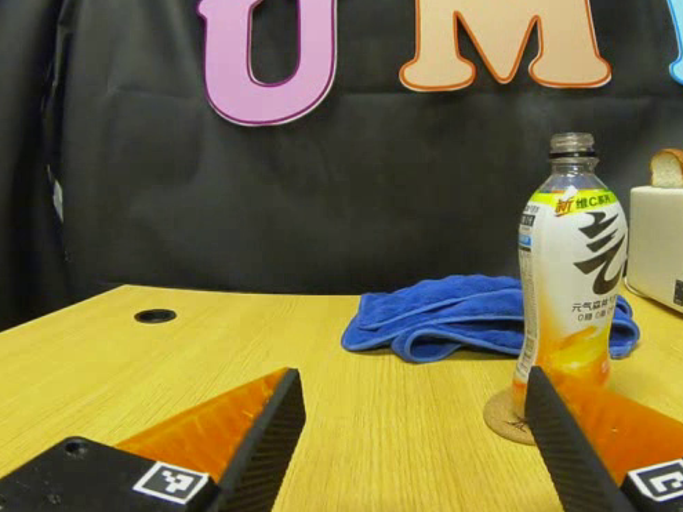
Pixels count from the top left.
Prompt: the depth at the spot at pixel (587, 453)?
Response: Roughly 0.088 m.

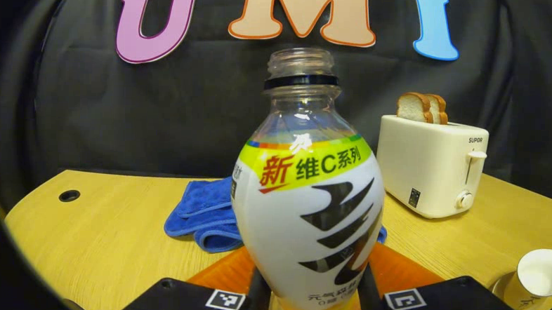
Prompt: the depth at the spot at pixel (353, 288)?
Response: Roughly 0.086 m.

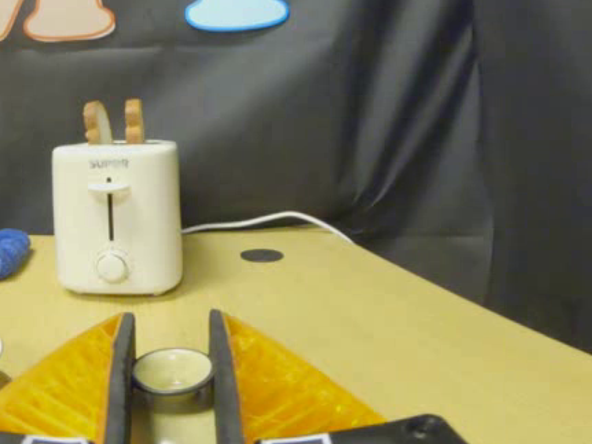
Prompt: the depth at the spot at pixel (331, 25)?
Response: Roughly 0.676 m.

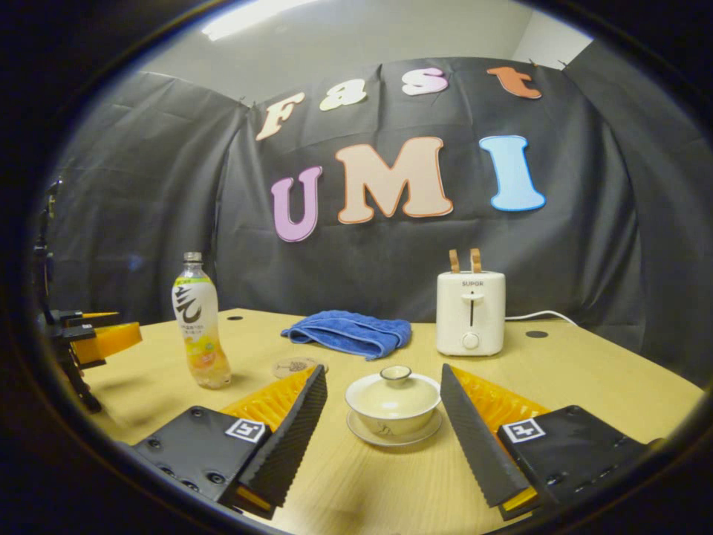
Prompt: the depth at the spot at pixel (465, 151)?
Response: Roughly 0.680 m.

